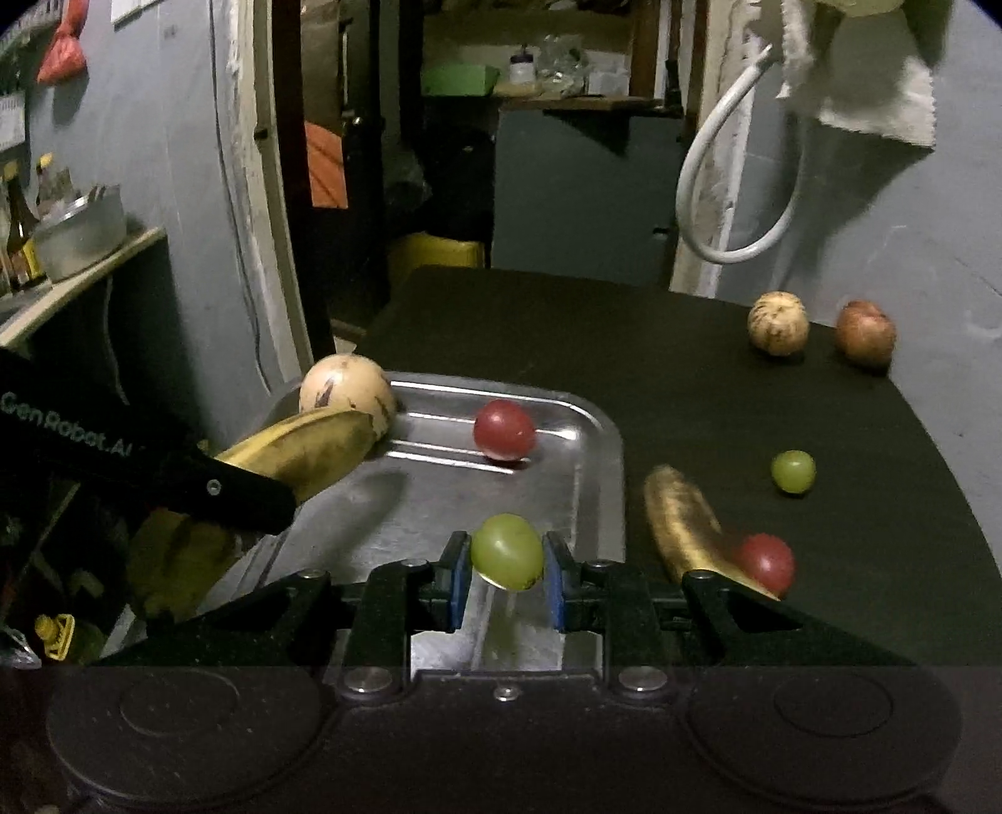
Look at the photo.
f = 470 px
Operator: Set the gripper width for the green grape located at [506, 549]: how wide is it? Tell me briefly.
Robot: Somewhere near 2.4 centimetres.
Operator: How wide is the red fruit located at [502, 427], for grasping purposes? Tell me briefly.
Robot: About 3.2 centimetres across.
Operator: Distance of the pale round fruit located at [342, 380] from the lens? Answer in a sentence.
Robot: The camera is 22.1 centimetres from the pale round fruit located at [342, 380].
